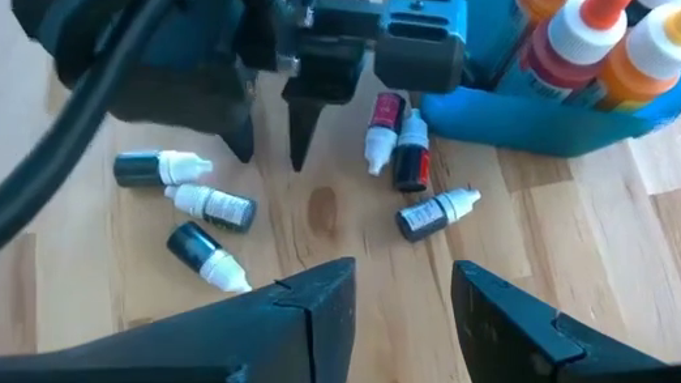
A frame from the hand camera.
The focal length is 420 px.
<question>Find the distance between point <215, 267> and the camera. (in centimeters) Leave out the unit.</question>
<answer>21.6</answer>
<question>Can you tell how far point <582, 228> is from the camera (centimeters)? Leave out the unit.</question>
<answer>24.1</answer>
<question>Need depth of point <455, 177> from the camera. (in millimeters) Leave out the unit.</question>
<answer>249</answer>
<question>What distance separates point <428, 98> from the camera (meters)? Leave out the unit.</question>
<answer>0.224</answer>
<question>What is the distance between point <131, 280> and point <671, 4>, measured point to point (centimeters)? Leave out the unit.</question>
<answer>29.2</answer>
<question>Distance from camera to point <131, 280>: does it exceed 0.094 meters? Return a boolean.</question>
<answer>True</answer>
